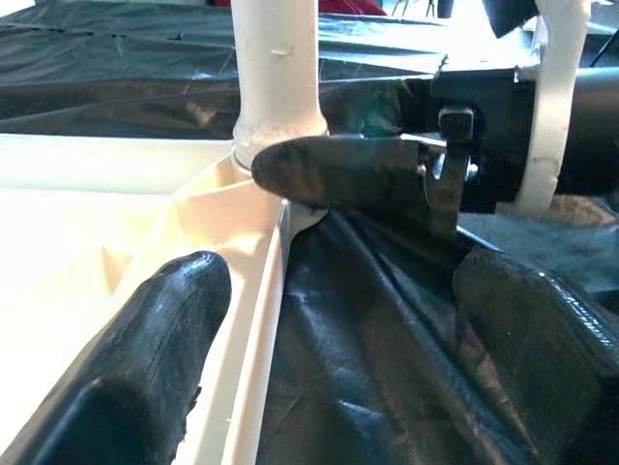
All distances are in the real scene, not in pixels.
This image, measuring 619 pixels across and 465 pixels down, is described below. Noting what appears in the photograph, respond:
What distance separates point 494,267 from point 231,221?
0.12 meters

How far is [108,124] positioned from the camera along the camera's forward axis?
0.896 feet

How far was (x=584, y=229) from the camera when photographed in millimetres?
200

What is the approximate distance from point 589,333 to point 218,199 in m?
0.15

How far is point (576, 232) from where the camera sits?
0.652 ft

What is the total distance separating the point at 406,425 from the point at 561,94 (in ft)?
0.38

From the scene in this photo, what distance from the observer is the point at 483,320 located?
0.294ft

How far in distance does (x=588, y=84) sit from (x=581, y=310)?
0.311 ft

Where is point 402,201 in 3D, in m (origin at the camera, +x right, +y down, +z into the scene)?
(0.030, -0.011, 0.133)

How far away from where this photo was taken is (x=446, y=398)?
138 millimetres

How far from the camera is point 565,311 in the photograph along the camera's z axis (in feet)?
0.22

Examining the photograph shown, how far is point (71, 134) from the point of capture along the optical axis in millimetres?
263

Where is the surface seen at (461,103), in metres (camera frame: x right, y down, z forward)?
(0.049, -0.043, 0.129)

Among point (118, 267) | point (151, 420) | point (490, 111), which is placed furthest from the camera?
point (118, 267)

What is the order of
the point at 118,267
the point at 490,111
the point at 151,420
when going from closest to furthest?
1. the point at 151,420
2. the point at 490,111
3. the point at 118,267

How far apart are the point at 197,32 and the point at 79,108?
0.654 ft

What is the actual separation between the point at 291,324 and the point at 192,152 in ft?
0.35

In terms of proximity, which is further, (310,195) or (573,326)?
(310,195)

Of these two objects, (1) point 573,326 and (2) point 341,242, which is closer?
(1) point 573,326

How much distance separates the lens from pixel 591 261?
185 mm

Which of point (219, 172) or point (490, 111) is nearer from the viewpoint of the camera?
point (490, 111)

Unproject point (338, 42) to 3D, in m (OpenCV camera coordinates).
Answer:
(0.027, -0.208, 0.423)

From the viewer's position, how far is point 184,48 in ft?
1.26
